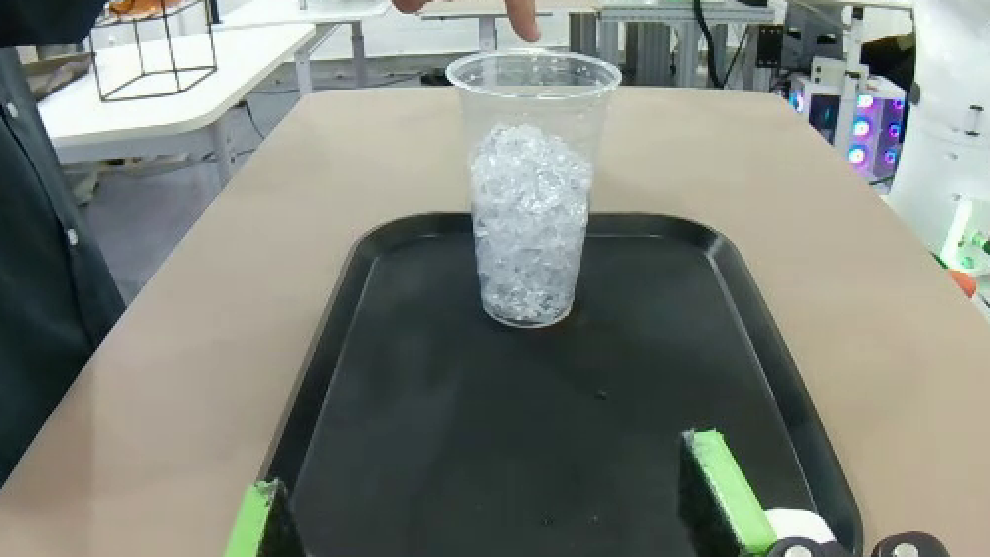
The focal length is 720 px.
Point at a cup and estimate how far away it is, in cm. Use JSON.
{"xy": [535, 102], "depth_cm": 34.1}
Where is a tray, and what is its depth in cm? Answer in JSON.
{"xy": [480, 468], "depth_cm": 33.1}
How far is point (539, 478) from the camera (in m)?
0.323
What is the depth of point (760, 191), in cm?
57.7
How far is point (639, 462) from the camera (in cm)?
32.8
